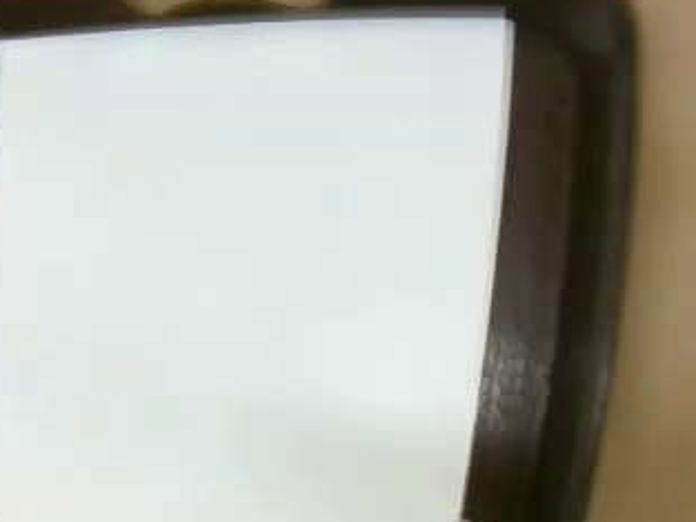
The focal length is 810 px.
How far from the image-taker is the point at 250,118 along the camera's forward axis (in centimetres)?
27.4

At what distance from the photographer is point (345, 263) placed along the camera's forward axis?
26.0cm

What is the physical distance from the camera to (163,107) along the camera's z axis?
28.5cm

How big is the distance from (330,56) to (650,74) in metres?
0.105

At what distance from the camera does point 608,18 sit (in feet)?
0.719

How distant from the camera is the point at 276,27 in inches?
10.66

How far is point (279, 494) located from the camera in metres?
0.263

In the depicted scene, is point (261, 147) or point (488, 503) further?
point (261, 147)

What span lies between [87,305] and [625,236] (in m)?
0.195

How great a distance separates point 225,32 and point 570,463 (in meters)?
0.185

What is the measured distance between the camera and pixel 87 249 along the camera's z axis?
0.295 m

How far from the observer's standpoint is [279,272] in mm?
268

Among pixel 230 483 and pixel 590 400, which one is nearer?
pixel 590 400

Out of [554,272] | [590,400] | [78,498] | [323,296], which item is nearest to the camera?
[590,400]

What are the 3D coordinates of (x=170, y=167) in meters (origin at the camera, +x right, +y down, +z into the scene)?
(-0.063, -0.034, 0.283)

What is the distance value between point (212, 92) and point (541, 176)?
118 millimetres

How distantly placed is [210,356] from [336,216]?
0.218 ft

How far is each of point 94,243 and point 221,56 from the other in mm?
85

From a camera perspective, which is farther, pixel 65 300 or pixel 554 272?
pixel 65 300

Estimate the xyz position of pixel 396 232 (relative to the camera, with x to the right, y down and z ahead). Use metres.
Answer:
(0.016, -0.009, 0.255)

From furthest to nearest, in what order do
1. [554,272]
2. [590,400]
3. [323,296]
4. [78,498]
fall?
[78,498], [323,296], [554,272], [590,400]

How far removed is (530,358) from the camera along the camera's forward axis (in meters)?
0.240

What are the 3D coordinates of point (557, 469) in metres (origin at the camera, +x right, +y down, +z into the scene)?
(0.064, 0.061, 0.232)
